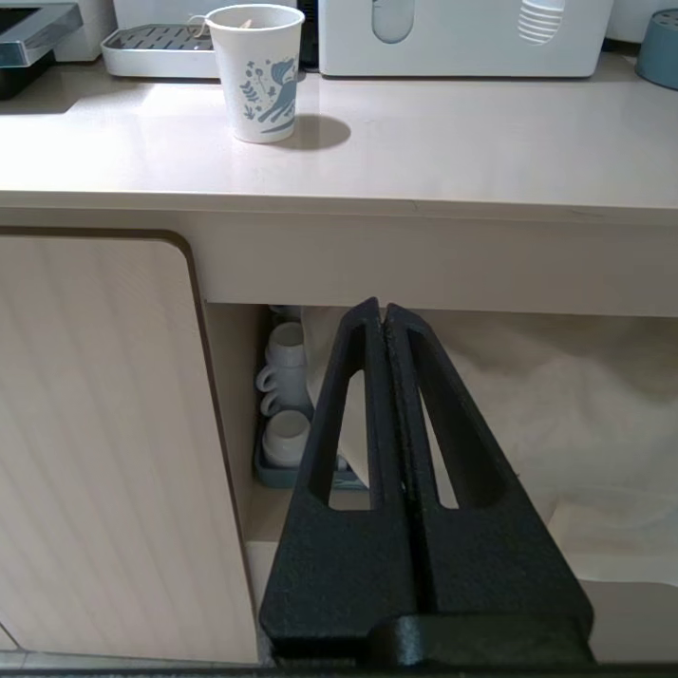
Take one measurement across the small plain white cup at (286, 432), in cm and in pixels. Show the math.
True span ≈ 7.7 cm
Edge pixels: (278, 467), (292, 410)
Apparent span = √((292 − 278)² + (467 − 410)²) = 59 px
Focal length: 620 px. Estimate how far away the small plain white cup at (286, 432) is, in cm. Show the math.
Distance = focal length × true span ÷ apparent span = 620 × 7.7 ÷ 59 = 80.9 cm
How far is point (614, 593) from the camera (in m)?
0.821
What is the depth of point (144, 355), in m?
0.539
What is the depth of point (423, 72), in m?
0.611
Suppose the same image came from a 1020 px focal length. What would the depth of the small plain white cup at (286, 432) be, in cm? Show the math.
Distance = focal length × true span ÷ apparent span = 1020 × 7.7 ÷ 59 = 133.1 cm
